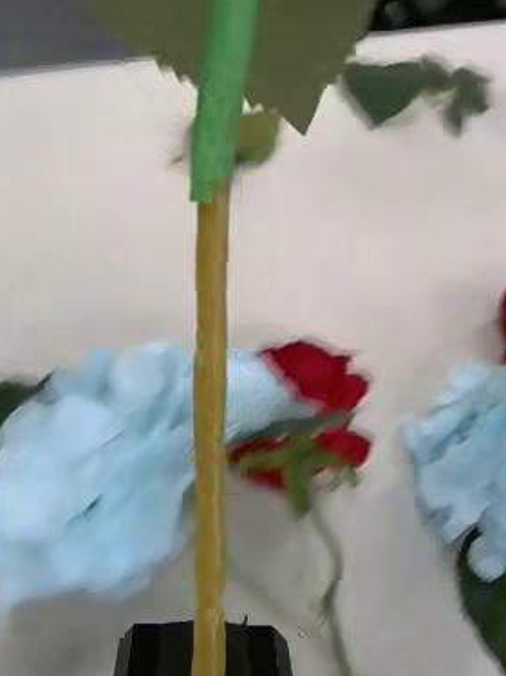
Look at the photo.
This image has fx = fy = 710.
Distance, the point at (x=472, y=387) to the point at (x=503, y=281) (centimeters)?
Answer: It's about 19.9 centimeters.
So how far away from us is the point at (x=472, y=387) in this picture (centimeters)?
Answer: Roughly 49.7 centimeters.
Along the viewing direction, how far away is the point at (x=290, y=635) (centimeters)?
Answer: Its depth is about 39.9 centimeters.
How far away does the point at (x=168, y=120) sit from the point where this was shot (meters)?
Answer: That's 0.550 meters.
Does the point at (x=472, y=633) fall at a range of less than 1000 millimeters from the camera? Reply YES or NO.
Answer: YES
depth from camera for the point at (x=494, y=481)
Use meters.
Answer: It's about 0.433 meters away.
